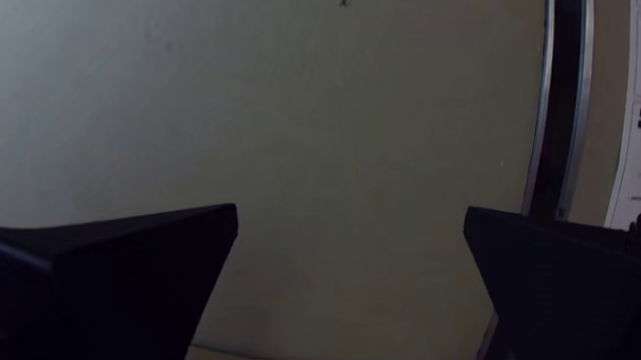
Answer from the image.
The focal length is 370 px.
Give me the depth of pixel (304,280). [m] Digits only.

0.627

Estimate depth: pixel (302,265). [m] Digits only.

0.621

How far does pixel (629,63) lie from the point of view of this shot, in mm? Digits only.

495

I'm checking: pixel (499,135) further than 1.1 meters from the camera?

No

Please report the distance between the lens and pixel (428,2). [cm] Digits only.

52.5

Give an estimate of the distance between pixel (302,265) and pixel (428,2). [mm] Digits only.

492

